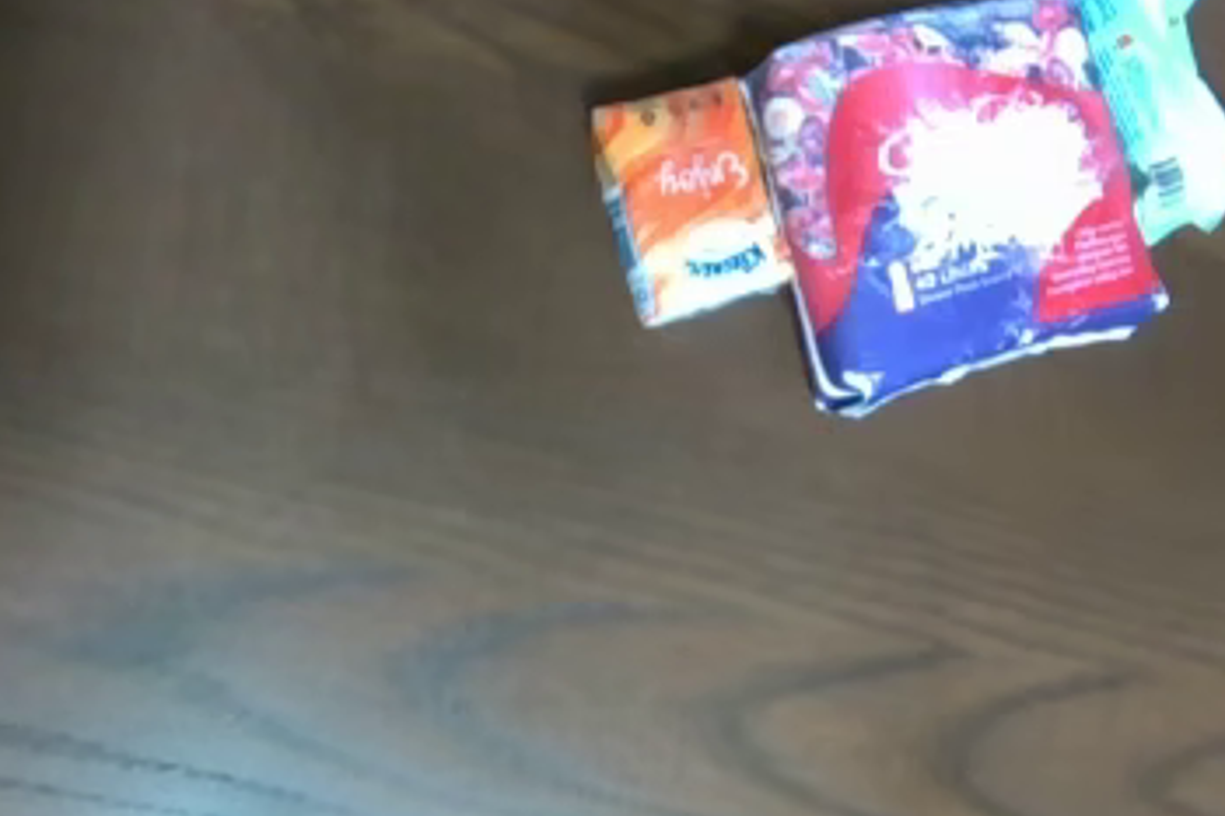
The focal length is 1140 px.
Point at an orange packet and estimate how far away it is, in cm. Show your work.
Position in the image: (677, 145)
Edges: (661, 95), (715, 305)
Size in the image = sqrt((715 - 661)**2 + (305 - 95)**2) = 217 px
Real size ~ 7.4 cm
Distance = focal length * real size / size in the image = 1140 * 7.4 / 217 = 38.9 cm
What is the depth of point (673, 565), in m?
0.422
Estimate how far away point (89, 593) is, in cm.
37.1
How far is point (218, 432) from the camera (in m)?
0.381
